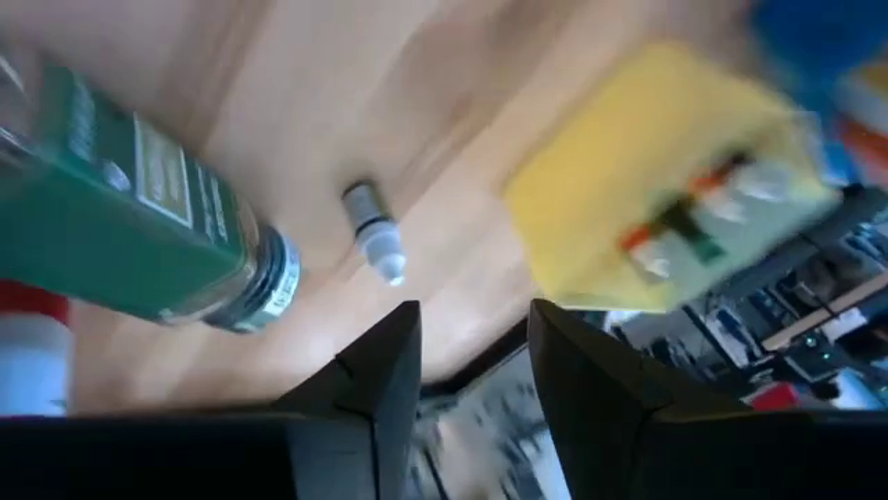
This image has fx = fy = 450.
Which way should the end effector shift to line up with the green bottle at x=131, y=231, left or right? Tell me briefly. From what I can see, left.
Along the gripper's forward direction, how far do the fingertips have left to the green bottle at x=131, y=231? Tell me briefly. About 0.8 inches along the axis.
